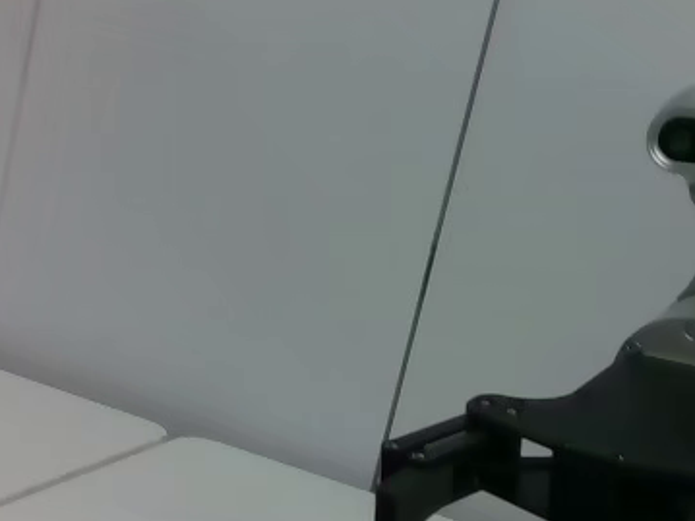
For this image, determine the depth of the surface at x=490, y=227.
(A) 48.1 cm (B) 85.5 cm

(B) 85.5 cm

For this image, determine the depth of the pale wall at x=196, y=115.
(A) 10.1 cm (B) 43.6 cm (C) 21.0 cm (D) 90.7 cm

(D) 90.7 cm

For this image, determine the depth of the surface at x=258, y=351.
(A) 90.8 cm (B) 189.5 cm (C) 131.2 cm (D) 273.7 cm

(A) 90.8 cm

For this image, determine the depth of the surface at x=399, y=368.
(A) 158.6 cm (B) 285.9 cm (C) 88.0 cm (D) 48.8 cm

(C) 88.0 cm

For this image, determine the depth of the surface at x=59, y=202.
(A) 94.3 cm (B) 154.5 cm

(A) 94.3 cm

